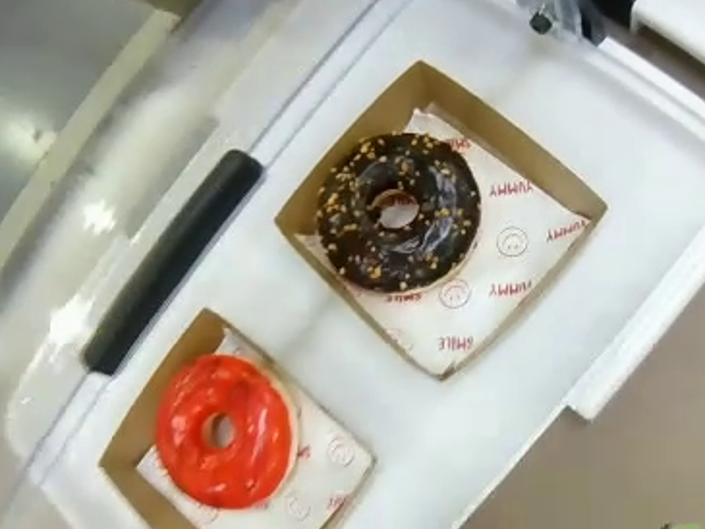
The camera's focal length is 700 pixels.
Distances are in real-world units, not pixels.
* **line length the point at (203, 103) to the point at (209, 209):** 5.4 cm
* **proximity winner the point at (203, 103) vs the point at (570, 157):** the point at (203, 103)
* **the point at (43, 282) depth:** 28.9 cm
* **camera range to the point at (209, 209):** 22.8 cm
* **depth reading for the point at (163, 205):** 23.6 cm
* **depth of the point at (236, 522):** 40.5 cm
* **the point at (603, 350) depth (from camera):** 35.6 cm
